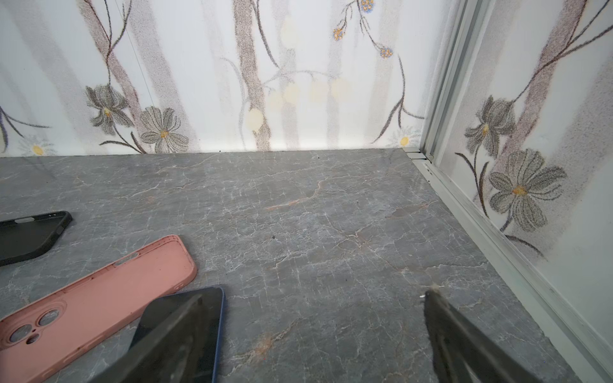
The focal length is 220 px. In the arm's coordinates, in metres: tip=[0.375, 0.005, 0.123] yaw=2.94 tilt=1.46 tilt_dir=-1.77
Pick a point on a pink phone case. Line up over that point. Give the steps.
Pink phone case: pixel (71, 319)
Spot straight below the gripper: below the picture
Gap right in the picture ≈ -0.225 m
Gap up in the picture ≈ 0.055 m
Picture right, in the arm's axes = (cos(yaw), sin(yaw)) = (cos(2.94), sin(2.94)) = (-0.980, 0.200)
Picture up, in the arm's axes = (-sin(yaw), cos(yaw)) = (-0.200, -0.980)
Move = gap right * picture right + gap up * picture up = -0.225 * (-0.980, 0.200) + 0.055 * (-0.200, -0.980) = (0.209, -0.099) m
Goal = tip + move = (0.375, 0.005) + (0.209, -0.099) = (0.584, -0.094) m
Distance to move = sqrt(0.209^2 + (-0.099)^2) = 0.231 m
Lined up already (within 0.02 m)? 0.231 >= 0.02, so no
